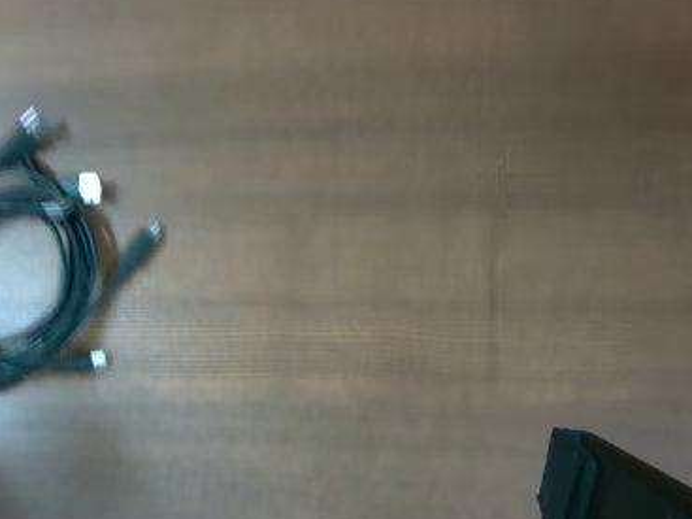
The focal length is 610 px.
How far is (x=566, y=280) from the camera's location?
1.102 ft

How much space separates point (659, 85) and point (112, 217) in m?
0.323

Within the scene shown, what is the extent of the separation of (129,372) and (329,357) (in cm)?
11.2

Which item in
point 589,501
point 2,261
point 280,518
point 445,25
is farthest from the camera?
point 445,25

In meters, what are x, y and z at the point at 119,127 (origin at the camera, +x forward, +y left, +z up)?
(0.371, 0.144, 0.084)

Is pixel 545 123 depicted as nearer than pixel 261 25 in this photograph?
Yes

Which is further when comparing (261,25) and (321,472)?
(261,25)

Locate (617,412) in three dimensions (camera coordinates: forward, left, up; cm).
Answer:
(31.8, -13.0, -7.4)

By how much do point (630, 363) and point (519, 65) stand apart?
17.5cm

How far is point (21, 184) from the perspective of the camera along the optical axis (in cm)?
36.3

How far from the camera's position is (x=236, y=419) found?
1.060 ft

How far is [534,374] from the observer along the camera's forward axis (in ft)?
1.063

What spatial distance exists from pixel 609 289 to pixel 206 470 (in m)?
0.228

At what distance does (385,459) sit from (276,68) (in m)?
0.236

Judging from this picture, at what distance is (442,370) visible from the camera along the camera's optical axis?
1.070ft

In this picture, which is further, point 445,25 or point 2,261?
point 445,25

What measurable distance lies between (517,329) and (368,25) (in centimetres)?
20.3

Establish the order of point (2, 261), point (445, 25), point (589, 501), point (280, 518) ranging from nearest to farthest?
point (589, 501)
point (280, 518)
point (2, 261)
point (445, 25)

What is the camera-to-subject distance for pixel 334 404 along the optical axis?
1.061ft

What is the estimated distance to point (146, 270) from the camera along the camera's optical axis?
34.6cm

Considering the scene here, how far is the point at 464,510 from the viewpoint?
1.013 ft

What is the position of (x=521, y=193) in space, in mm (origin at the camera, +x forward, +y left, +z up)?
(349, -94, 37)

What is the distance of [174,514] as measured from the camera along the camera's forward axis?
12.26 inches
